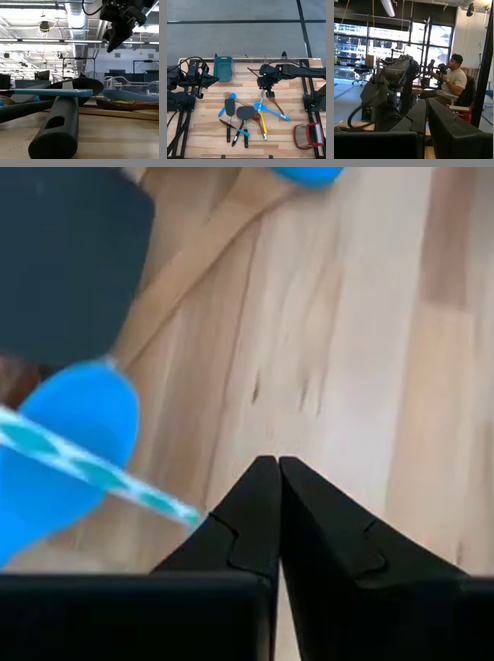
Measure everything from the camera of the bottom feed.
**Question:** Which way is the thin blue-and-white striped stick at (75,459) from the fingertips, left or right, and how far? (Unit: cm) Reply in plain English.
**Answer:** From here, 8.2 cm left.

**Question:** How far forward is the thin blue-and-white striped stick at (75,459), measured from the fingertips along where the gripper points? (Unit: cm) Reply in plain English.
**Answer:** 9.9 cm along the approach axis.

